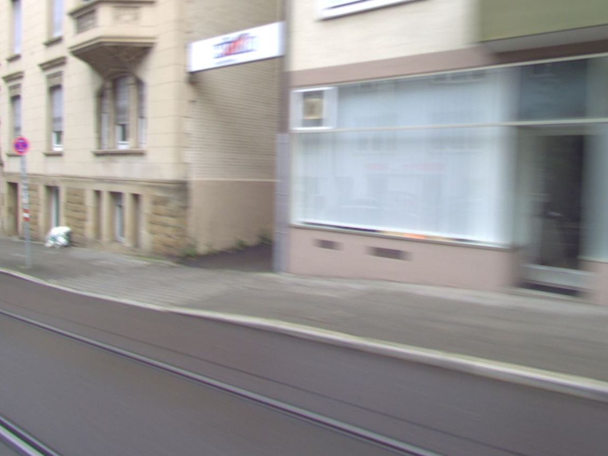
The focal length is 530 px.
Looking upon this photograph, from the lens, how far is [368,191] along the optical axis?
8.97 metres

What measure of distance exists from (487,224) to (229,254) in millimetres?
6959

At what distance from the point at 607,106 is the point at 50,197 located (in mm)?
16610

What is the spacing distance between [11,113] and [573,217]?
64.1 feet

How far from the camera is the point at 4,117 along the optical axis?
800 inches

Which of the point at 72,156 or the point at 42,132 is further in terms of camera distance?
the point at 42,132

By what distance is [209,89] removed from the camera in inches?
499

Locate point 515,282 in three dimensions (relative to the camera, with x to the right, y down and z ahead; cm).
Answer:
(300, 74, 777)

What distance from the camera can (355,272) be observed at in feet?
29.6

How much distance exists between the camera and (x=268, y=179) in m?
14.5

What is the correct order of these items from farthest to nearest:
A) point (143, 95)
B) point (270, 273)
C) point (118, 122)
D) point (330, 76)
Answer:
point (118, 122), point (143, 95), point (270, 273), point (330, 76)

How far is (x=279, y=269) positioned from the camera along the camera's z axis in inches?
412

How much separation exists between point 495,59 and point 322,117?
10.7ft

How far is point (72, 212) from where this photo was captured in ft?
52.5

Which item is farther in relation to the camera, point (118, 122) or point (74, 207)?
point (74, 207)

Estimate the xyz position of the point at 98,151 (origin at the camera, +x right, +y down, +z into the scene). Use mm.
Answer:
(-5757, -2089, 14587)

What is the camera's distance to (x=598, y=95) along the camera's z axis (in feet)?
21.9

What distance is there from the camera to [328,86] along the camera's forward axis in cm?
912

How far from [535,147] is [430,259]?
2220 millimetres

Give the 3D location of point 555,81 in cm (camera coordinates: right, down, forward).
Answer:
(330, -188, 700)

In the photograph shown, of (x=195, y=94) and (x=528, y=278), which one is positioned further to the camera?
(x=195, y=94)

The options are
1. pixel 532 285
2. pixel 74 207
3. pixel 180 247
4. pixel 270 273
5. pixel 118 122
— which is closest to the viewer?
pixel 532 285

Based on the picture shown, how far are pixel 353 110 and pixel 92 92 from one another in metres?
9.23
